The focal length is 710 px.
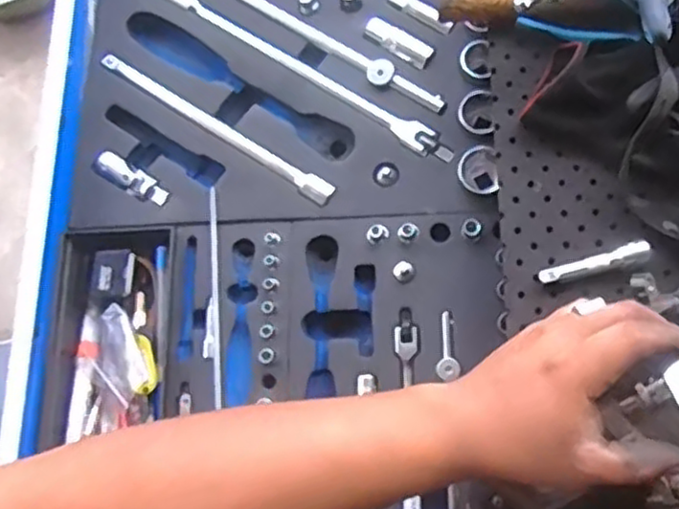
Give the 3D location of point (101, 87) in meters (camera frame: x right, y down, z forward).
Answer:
(-0.206, -0.150, 0.665)

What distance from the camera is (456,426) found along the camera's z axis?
0.378 m

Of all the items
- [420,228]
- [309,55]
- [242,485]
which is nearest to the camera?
[242,485]

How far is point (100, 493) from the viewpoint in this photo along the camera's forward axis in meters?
0.359

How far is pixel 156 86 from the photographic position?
2.202ft

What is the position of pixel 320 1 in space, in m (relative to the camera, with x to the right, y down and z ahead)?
(-0.015, -0.231, 0.646)

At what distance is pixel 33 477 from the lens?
0.370 meters

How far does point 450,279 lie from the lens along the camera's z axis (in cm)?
56.5

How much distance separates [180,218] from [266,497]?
1.003ft

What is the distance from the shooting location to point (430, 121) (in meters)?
0.601

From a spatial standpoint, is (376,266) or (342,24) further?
(342,24)

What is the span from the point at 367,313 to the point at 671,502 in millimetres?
273

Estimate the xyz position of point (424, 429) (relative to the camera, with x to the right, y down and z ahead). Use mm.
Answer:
(47, 93, 382)

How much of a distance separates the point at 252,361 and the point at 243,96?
234 millimetres

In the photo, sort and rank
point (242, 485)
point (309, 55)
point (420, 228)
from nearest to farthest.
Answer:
point (242, 485), point (420, 228), point (309, 55)

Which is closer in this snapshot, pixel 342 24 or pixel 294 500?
pixel 294 500

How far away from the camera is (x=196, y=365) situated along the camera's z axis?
589mm

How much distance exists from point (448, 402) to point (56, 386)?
350mm

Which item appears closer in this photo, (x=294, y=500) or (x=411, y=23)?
(x=294, y=500)

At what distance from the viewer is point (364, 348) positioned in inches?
22.42

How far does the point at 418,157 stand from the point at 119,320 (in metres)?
0.278

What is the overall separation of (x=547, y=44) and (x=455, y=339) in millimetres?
236

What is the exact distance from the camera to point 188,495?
0.363 m
